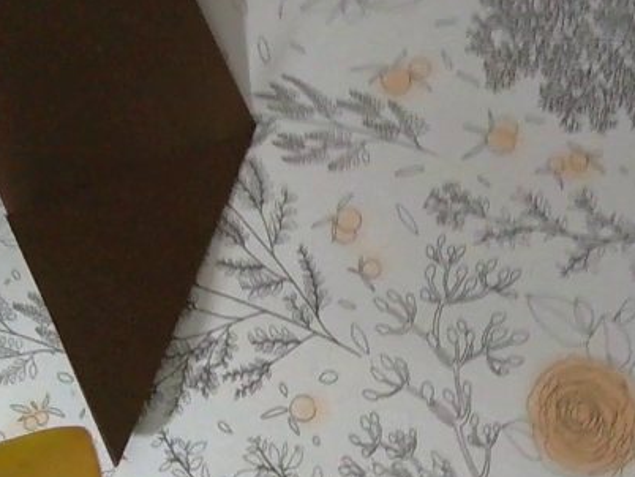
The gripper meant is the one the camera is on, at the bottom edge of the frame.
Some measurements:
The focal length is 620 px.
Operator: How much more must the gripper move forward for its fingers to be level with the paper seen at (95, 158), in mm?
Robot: Around 150 millimetres to go.
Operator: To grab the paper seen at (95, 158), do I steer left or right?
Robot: Left, judging by the image.
